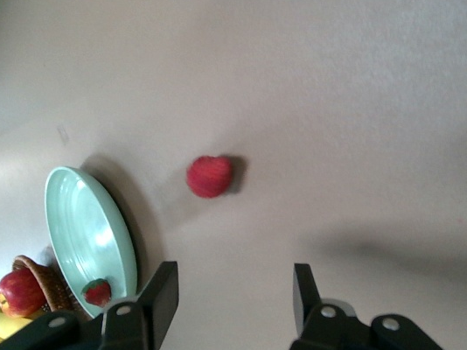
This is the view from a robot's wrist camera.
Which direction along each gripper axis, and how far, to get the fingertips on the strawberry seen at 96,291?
left by 18.5 centimetres; down by 13.2 centimetres; forward by 23.3 centimetres
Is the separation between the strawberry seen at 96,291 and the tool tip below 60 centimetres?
yep
